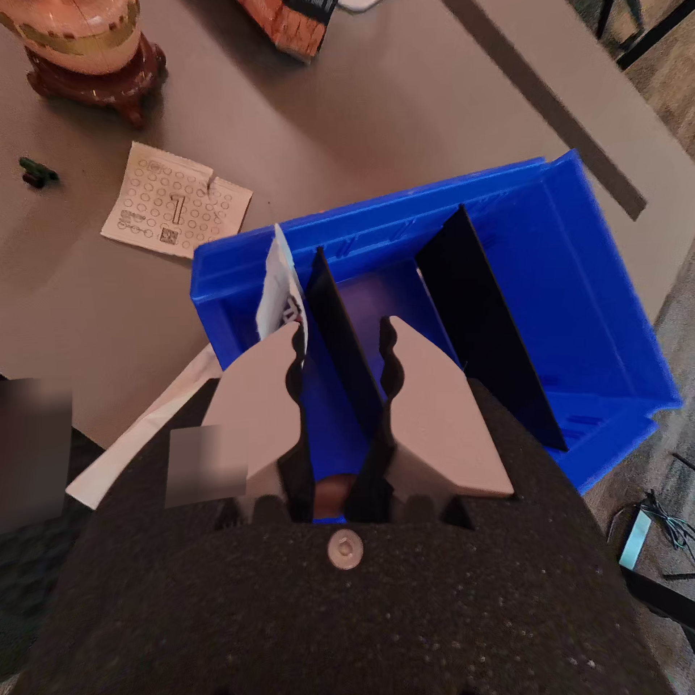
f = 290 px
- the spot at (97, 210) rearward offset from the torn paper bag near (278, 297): 2.8 inches
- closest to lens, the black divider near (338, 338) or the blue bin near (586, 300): The black divider
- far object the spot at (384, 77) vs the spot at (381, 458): The spot at (384, 77)
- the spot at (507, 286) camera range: 11.6 inches
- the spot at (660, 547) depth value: 49.5 inches
